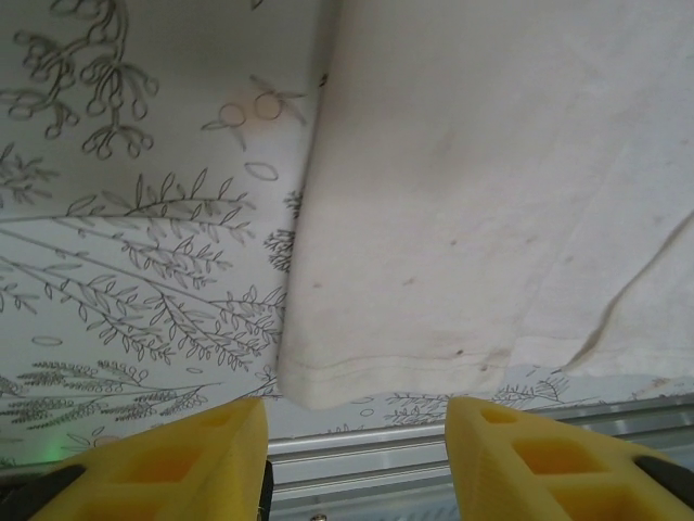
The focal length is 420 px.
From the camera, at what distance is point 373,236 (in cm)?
13.7

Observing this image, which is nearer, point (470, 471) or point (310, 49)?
point (470, 471)

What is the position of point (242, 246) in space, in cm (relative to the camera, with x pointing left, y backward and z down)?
(3.3, -12.9, -0.4)

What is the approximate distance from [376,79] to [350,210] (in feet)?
0.125

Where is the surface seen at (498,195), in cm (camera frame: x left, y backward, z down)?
(-4.8, -13.8, -2.1)

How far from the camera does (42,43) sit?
8.8cm

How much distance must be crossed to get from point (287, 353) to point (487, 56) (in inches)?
4.39

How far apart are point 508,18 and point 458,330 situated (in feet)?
0.371

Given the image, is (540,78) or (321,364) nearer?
(540,78)

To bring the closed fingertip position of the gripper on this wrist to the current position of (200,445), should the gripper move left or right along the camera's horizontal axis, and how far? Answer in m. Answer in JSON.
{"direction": "left", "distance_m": 0.027}

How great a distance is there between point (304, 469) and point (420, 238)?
148 millimetres

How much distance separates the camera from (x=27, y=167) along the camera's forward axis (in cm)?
10.1

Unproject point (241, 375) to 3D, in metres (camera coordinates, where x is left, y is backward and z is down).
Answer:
(0.043, -0.164, 0.044)

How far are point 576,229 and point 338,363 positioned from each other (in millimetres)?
102

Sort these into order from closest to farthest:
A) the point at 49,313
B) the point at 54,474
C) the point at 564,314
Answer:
the point at 54,474
the point at 49,313
the point at 564,314

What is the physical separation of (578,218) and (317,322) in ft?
0.336

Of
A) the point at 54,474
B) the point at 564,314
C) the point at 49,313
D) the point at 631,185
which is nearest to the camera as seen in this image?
the point at 54,474

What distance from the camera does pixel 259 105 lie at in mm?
105

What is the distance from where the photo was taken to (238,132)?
108 millimetres

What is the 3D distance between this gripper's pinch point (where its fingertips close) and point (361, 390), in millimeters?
79

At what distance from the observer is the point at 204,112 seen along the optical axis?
0.103m

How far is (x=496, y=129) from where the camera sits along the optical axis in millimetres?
123

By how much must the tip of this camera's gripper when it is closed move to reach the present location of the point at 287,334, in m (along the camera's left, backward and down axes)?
(0.024, -0.053, -0.009)

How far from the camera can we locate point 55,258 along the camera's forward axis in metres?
0.117

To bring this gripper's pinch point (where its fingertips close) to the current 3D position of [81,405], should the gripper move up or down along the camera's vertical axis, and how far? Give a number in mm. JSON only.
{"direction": "down", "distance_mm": 19}

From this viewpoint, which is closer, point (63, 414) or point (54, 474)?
point (54, 474)

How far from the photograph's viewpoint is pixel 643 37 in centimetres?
11.6
